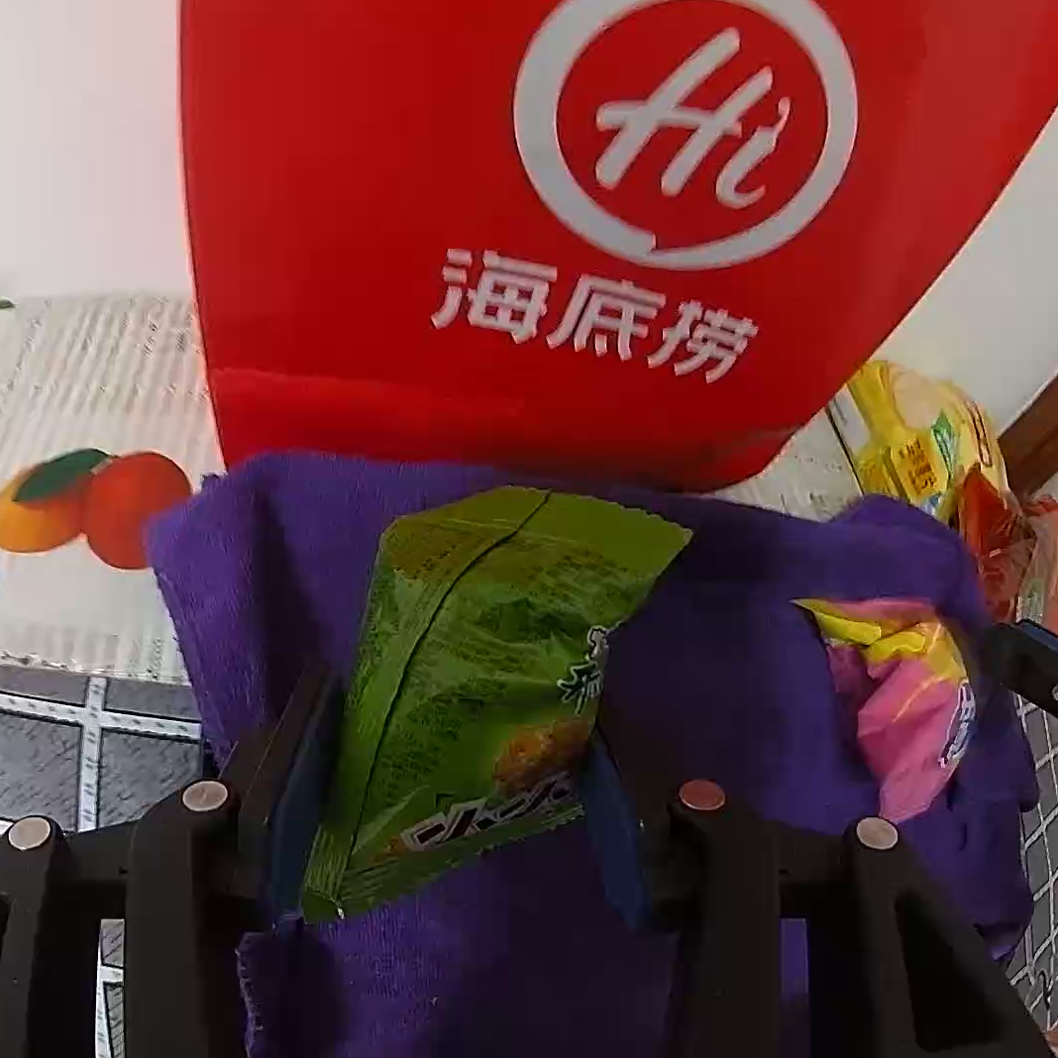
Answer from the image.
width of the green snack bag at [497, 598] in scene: 0.04 m.
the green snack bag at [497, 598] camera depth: 0.09 m.
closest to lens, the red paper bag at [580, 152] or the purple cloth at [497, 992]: The red paper bag.
